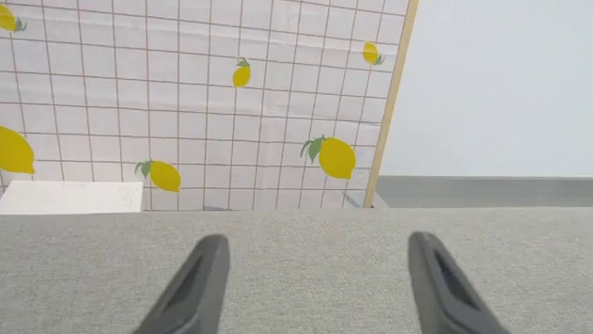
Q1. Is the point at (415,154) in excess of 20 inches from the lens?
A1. Yep.

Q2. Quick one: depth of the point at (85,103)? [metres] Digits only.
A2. 0.784

